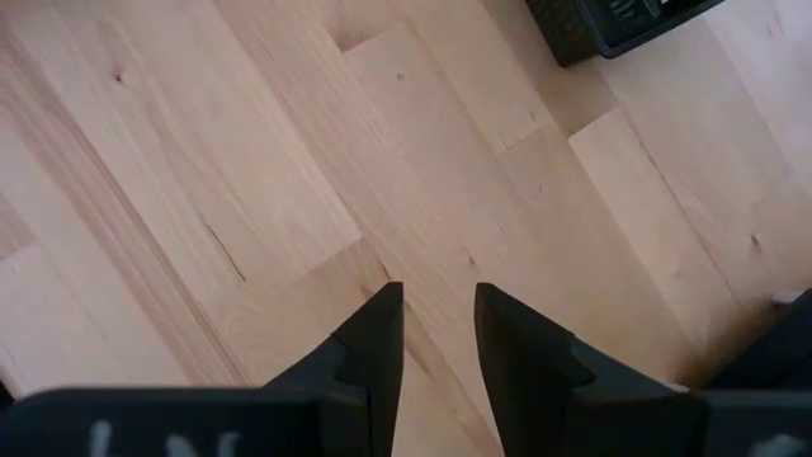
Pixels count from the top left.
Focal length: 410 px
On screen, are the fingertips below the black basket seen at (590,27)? Yes.
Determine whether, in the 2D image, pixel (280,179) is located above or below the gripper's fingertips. Pixel (280,179) appears above the gripper's fingertips in the 2D image.
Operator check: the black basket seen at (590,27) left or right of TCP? From the hand's current position, the black basket seen at (590,27) is to the right.
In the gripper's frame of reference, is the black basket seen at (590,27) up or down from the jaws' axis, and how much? The gripper's vertical error to the black basket seen at (590,27), expressed in its own frame, is 8.0 centimeters up.
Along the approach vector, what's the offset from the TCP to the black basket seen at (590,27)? The gripper's remaining advance to be level with the black basket seen at (590,27) is 13.9 centimeters.
